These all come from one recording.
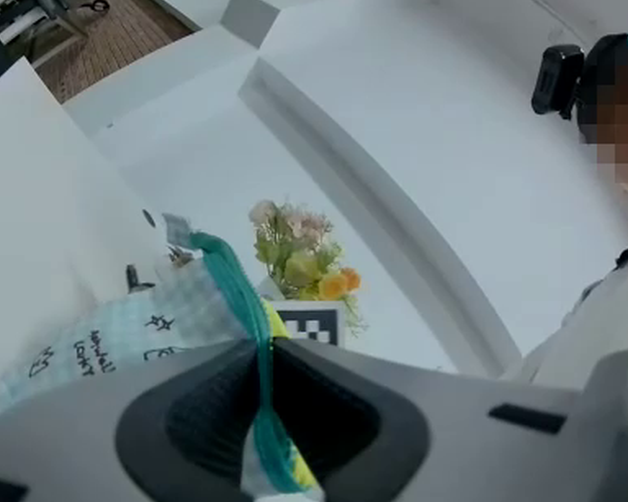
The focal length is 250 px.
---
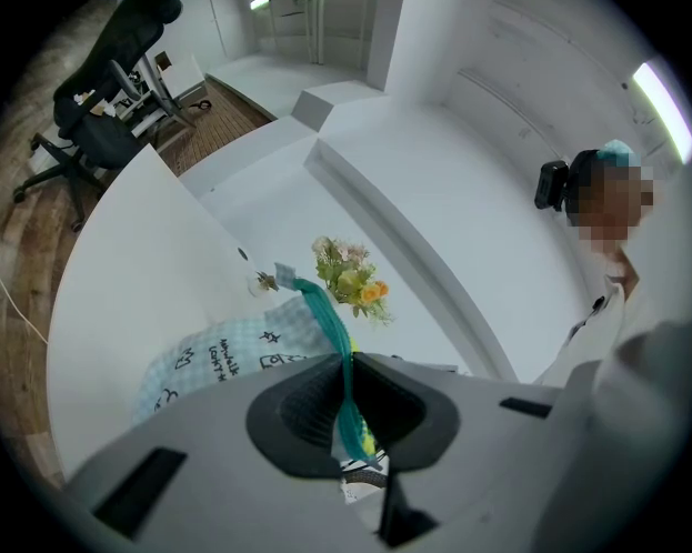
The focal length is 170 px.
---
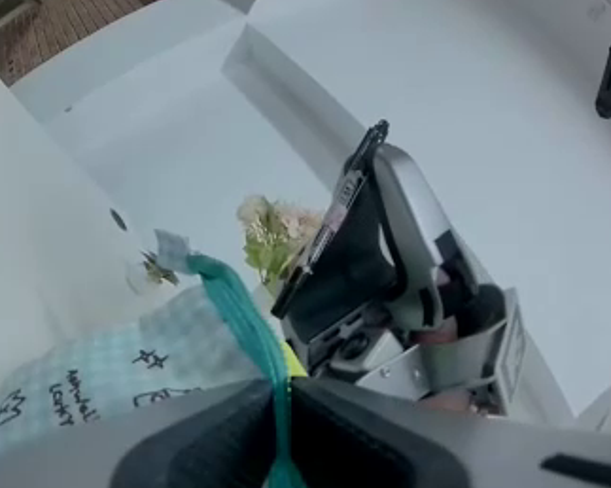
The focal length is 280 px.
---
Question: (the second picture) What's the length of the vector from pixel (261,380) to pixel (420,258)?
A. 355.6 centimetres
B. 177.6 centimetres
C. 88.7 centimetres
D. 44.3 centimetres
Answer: C

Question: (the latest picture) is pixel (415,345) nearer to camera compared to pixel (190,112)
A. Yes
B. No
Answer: A

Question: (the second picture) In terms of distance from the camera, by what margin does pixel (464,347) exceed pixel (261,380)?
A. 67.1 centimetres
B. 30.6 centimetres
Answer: A

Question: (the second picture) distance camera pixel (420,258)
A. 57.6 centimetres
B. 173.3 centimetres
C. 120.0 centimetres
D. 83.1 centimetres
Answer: D

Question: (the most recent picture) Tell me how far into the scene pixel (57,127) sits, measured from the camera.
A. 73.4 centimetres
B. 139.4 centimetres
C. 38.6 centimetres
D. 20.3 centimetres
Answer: A

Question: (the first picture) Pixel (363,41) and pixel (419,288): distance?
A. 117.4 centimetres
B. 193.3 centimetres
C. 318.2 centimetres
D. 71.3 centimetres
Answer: A

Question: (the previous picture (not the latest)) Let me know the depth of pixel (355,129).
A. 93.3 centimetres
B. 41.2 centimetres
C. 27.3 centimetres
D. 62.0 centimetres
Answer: A

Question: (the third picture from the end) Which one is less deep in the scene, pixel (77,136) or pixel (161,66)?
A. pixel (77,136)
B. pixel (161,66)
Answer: A

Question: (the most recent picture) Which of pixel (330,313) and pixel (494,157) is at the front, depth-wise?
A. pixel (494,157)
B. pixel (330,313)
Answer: B

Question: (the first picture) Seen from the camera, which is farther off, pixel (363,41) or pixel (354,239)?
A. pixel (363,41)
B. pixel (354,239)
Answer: A

